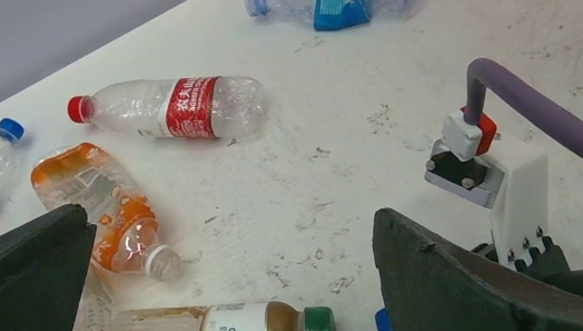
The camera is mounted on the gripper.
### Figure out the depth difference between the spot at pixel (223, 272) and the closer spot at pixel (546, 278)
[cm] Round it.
Around 18 centimetres

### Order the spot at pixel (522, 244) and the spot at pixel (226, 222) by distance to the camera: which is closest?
The spot at pixel (522, 244)

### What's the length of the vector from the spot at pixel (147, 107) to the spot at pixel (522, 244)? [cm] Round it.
Around 38 centimetres

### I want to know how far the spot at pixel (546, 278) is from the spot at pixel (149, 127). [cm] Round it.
Around 38 centimetres

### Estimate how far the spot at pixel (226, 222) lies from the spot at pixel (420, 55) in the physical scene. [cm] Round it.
Around 27 centimetres

